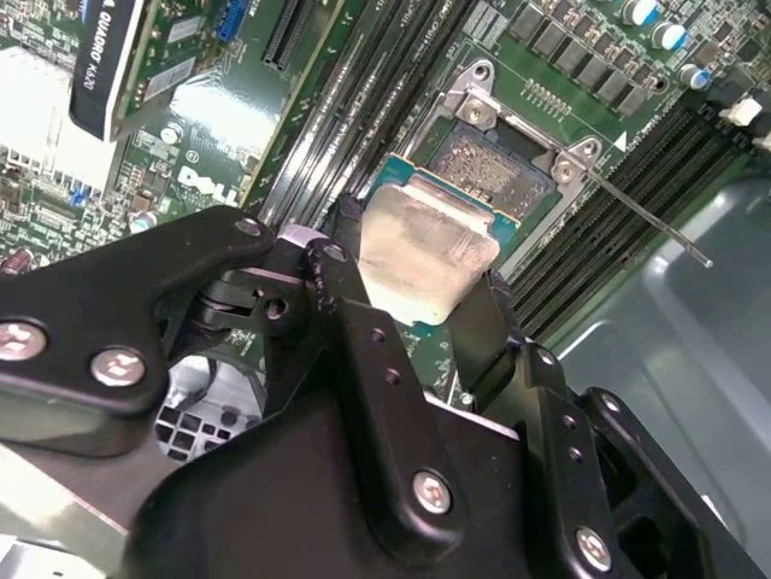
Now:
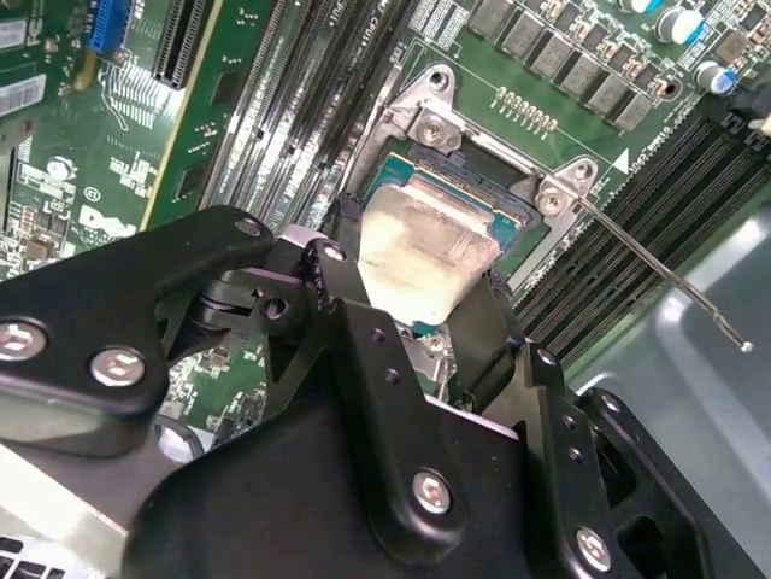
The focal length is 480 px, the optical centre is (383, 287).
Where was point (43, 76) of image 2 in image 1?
[193, 59]
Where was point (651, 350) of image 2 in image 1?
[642, 301]
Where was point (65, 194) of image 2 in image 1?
[170, 156]
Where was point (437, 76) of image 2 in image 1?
[481, 69]
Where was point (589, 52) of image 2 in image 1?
[599, 54]
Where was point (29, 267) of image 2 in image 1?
[128, 219]
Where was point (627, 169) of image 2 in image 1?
[624, 148]
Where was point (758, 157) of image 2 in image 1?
[726, 140]
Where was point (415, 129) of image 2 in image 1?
[461, 110]
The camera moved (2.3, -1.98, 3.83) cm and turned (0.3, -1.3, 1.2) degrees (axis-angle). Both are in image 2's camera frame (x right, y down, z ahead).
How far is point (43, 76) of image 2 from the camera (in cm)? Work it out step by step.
Same point in image 1: (193, 59)
Lens distortion: small
Without the rotation = (193, 59) rotated by (-0.3, 1.3, -1.2) degrees = (201, 68)
Parallax in x = 201 - 43 = 158 px
Pixels from centre = 201 - 383 = -182 px
Depth = (focal length · move right - pixels from centre · move ahead) / parallax = (480 · 2.3 - (-182) · 3.83) / 158 = (1104 - (-697.06)) / 158 = 1801.06 / 158 = 11.4 cm
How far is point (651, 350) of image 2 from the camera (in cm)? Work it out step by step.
Same point in image 1: (642, 301)
Lens distortion: small
Without the rotation = (642, 301) rotated by (-0.3, 1.3, -1.2) degrees = (657, 298)
Parallax in y = 298 - 350 = -52 px
Pixels from centre = 298 - 287 = 11 px
Depth = (focal length · move down - pixels from centre · move ahead) / parallax = (480 · (-1.98) - 11 · 3.83) / (-52) = (-950.4 - 42.13) / (-52) = -992.53 / (-52) = 19.1 cm
